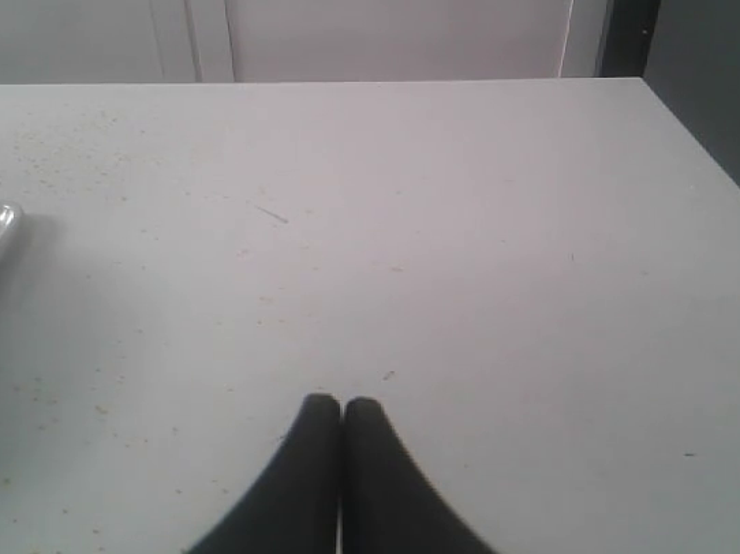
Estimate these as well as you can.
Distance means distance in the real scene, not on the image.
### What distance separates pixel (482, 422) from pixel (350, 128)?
about 35.0cm

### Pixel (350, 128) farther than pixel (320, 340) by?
about 22.5cm

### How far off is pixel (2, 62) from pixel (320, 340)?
about 72.8cm

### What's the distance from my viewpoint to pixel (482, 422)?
about 34.1cm

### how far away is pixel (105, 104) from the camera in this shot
about 66.4cm

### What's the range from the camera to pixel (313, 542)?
about 7.4cm

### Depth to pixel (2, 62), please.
about 86.3cm

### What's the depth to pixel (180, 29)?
about 84.5cm

